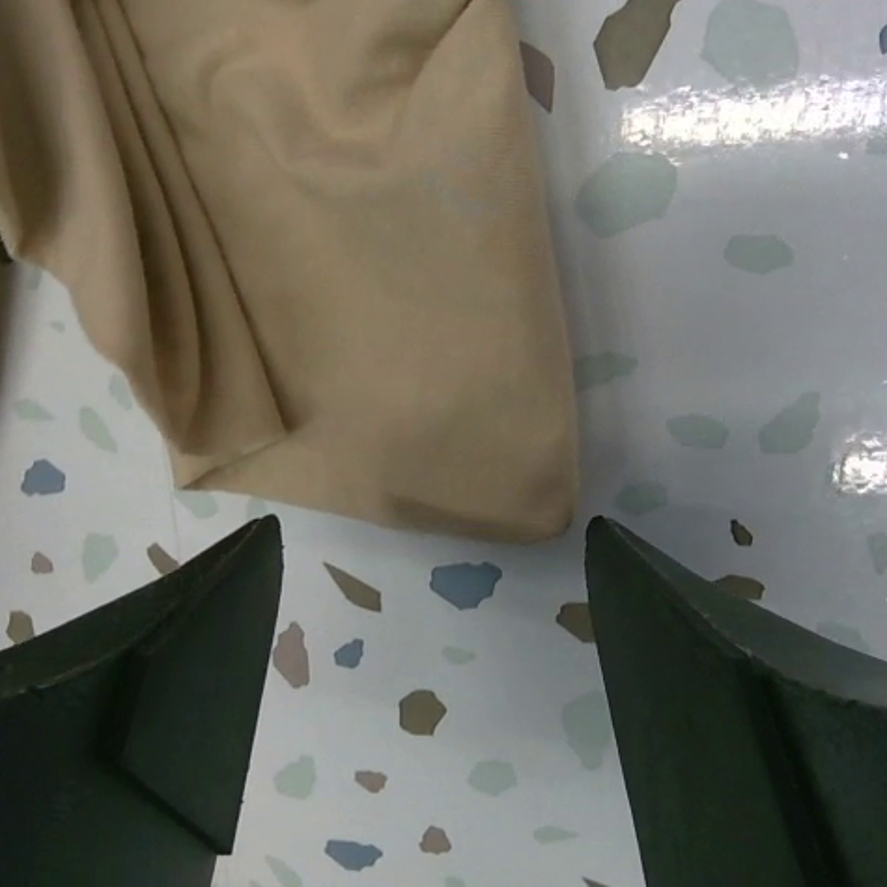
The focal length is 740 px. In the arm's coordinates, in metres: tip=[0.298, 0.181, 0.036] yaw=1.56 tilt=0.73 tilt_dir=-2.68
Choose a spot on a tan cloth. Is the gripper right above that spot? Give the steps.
Tan cloth: at (277, 187)
Spot straight below the gripper: (453, 521)
Gap right in the image ≈ -0.046 m
Gap up in the image ≈ 0.071 m
Image right, in the arm's axes = (cos(yaw), sin(yaw)) = (cos(1.56), sin(1.56)) = (0.011, 1.000)
Image up, in the arm's axes = (-sin(yaw), cos(yaw)) = (-1.000, 0.011)
Move = gap right * image right + gap up * image up = -0.046 * (0.011, 1.000) + 0.071 * (-1.000, 0.011) = (-0.072, -0.045) m
Target = tip + move = (0.298, 0.181) + (-0.072, -0.045) = (0.226, 0.136) m
Length of the move = sqrt((-0.072)^2 + (-0.045)^2) = 0.085 m
Lined up (within 0.02 m)? 0.085 >= 0.02, so no
